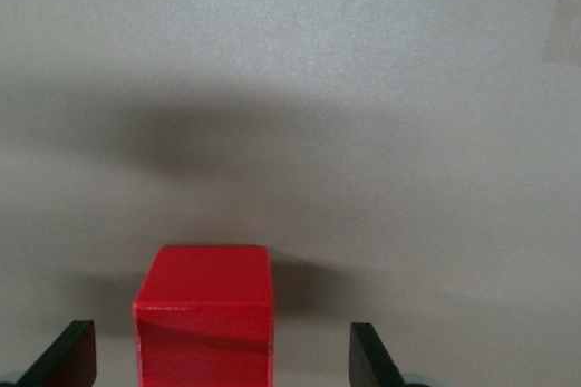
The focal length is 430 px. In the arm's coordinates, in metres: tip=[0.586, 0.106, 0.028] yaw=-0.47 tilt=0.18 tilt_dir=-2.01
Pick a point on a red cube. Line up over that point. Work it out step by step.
Red cube: pixel (204, 332)
Going straight down, the gripper lands at: (223, 332)
Gap right in the picture ≈ -0.005 m
Gap up in the picture ≈ 0.011 m
Picture right, in the arm's axes = (cos(yaw), sin(yaw)) = (cos(-0.47), sin(-0.47)) = (0.892, -0.453)
Picture up, in the arm's axes = (-sin(yaw), cos(yaw)) = (0.453, 0.892)
Move = gap right × picture right + gap up × picture up = -0.005 × (0.892, -0.453) + 0.011 × (0.453, 0.892) = (0.001, 0.012) m
Target = tip + move = (0.586, 0.106) + (0.001, 0.012) = (0.587, 0.118) m
Length of the move = √(0.001² + 0.012²) = 0.012 m
Lined up to begin with (within 0.02 m)? 0.012 < 0.02, so yes
